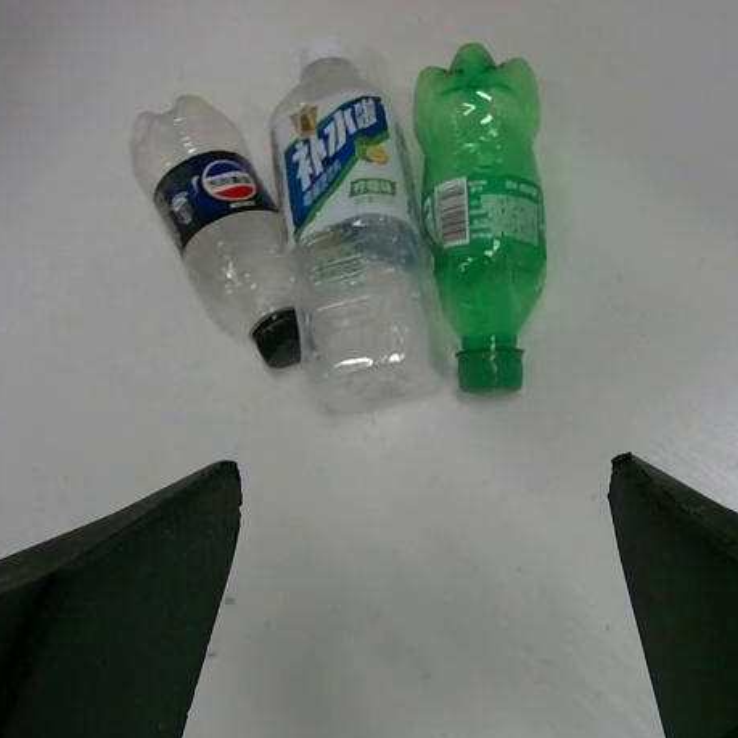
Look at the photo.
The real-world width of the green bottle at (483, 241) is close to 5.5 centimetres.
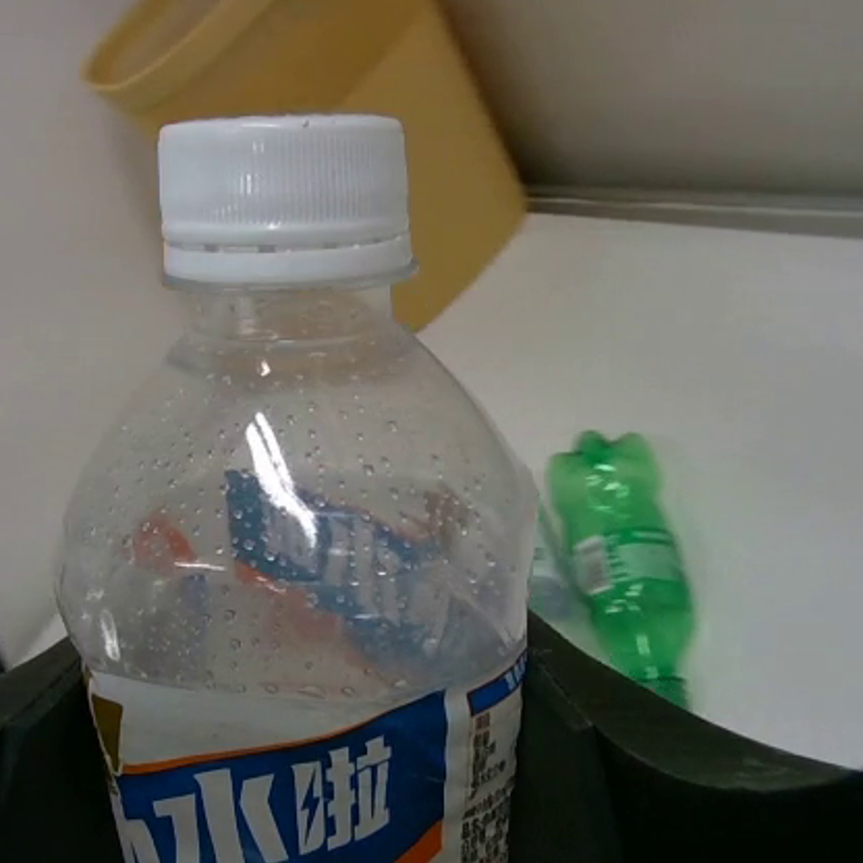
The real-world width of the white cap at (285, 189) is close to 1.9 centimetres.
